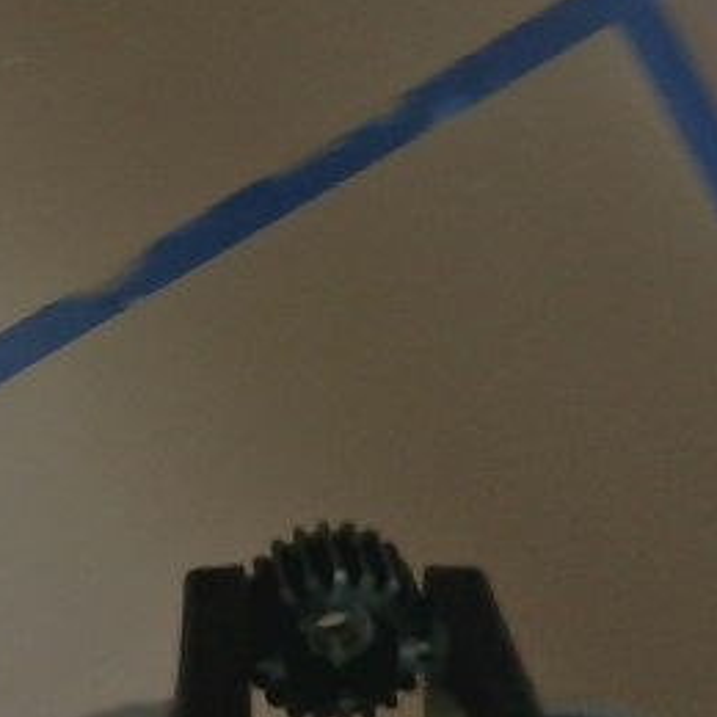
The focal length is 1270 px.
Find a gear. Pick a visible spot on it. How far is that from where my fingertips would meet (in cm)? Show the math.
Where the fingertips would meet: pixel (337, 658), depth ≈ 16.0 cm
Gear: pixel (335, 594), depth ≈ 14.2 cm
Forward = object depth − fingertip depth = 14.2 − 16.0 = -1.8 cm
Right of the fingertips ≈ -0.1 cm
Down from the fingertips ≈ -1.4 cm
Distance = √(forward² + right² + down²) = √((-1.8)² + (-0.1)² + (-1.4)²) = 2.3 cm
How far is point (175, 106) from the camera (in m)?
0.263
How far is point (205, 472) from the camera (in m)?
0.290
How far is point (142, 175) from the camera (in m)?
0.267
